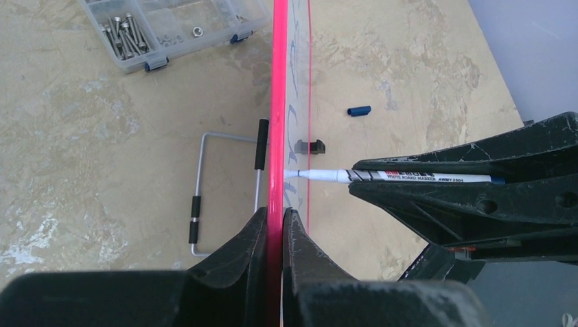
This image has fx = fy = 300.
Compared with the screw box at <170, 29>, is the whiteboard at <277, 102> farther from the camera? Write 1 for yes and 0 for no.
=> 0
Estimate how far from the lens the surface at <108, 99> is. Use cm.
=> 33.8
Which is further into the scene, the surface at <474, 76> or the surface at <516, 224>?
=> surface at <474, 76>
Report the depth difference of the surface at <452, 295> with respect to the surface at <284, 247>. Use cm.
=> -6.5
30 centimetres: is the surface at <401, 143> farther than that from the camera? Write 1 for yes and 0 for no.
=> 1
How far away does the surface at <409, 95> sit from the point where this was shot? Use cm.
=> 54.1
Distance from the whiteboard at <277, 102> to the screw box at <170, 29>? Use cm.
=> 32.2
